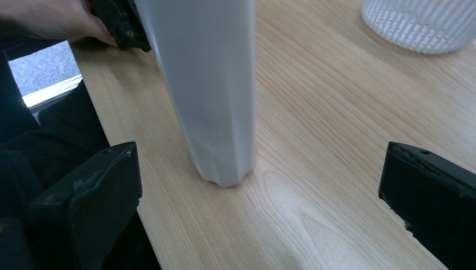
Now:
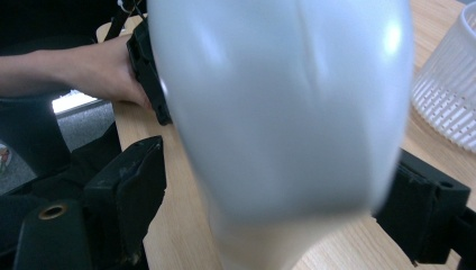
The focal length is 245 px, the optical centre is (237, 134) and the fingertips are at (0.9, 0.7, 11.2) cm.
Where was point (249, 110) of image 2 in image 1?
out of view
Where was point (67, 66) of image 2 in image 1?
[14, 2]
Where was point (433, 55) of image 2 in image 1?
out of view
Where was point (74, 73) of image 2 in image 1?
[22, 8]
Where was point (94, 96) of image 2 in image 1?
[51, 34]
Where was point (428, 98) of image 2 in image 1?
[377, 14]
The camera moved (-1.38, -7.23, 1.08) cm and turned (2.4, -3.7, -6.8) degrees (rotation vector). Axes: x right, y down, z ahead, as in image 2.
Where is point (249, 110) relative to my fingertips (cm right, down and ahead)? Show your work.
Same point in image 1: out of view, so can't triangulate
Depth by eye ≈ 9.0 cm
Right of the camera = (x − centre x) × depth / focal length = (249 − 237) × 9.0 / 245 = 0.4 cm
Down from the camera = (y − centre y) × depth / focal length = (110 − 134) × 9.0 / 245 = -0.9 cm
Offset = (right, down, depth) − fingertips = (0.4, -0.9, 9.0) − (0.9, 0.7, 11.2) = (-0.5, -1.6, -2.2) cm
Would closing now pinch that exact spot? no
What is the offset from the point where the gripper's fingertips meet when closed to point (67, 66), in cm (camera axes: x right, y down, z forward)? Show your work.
Same point in image 1: (14, 2)
Lens distortion: small
With the camera's turn undone = (14, 2) rotated by (-2.4, 3.7, 6.8) degrees = (61, -1)
Disparity in y = -1 − 66 = -67 px
Pixels from centre = -1 − 134 = -135 px
Depth = (focal length × move down − pixels from centre × move ahead) / disparity = (245 × (-7.23) − (-135) × 1.08) / (-67) = (-1771.35 − (-145.8)) / (-67) = -1625.55 / (-67) = 24.3 cm
Right of the camera ≈ -17.1 cm
Down from the camera ≈ -6.8 cm
Offset = (right, down, depth) − fingertips = (-17.1, -6.8, 24.3) − (0.9, 0.7, 11.2) = (-18.0, -7.5, 13.1) cm
Would closing now pinch that exact spot? no
